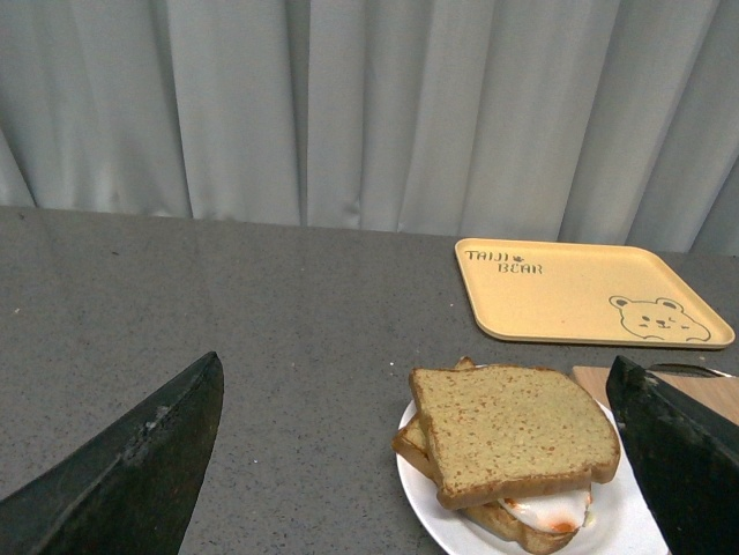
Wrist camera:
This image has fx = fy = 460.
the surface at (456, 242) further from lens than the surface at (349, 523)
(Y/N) Y.
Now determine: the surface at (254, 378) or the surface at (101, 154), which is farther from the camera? The surface at (101, 154).
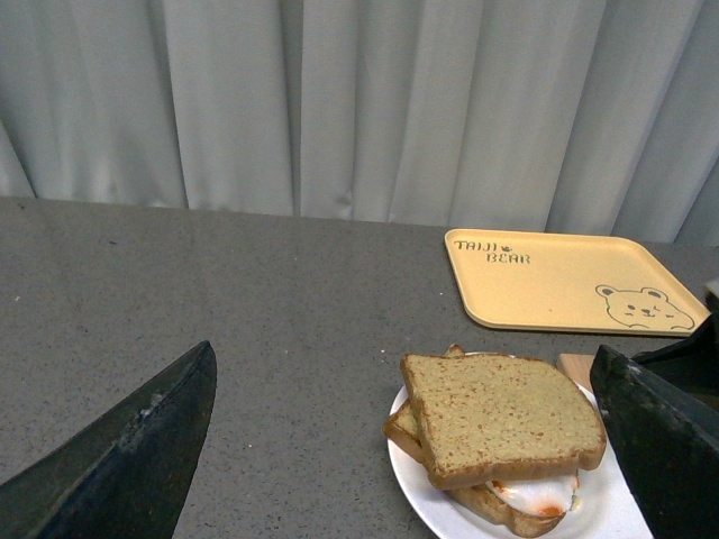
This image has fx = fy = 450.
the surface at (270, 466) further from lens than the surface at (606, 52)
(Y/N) N.
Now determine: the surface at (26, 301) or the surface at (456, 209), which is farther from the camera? The surface at (456, 209).
